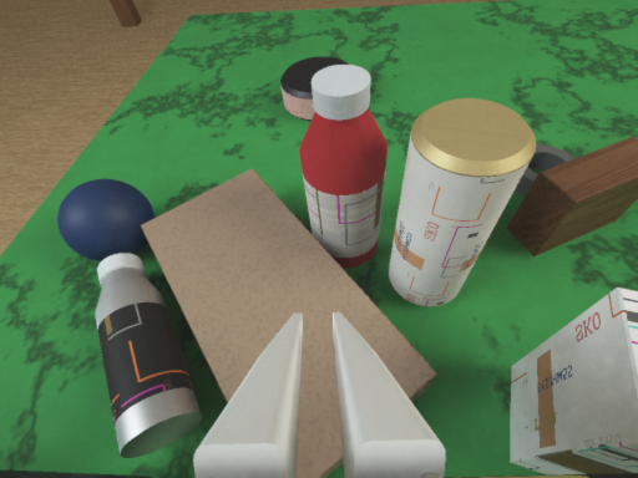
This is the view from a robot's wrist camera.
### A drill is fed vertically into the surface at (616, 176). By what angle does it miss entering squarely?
1 deg

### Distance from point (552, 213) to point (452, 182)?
13.2 centimetres

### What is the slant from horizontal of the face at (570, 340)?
90 deg

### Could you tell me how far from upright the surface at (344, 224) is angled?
0 deg

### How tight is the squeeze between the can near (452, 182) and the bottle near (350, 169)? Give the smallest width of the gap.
1.5 centimetres

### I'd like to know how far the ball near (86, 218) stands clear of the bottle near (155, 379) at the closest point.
0.7 centimetres

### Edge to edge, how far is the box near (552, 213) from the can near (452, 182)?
5.7 centimetres

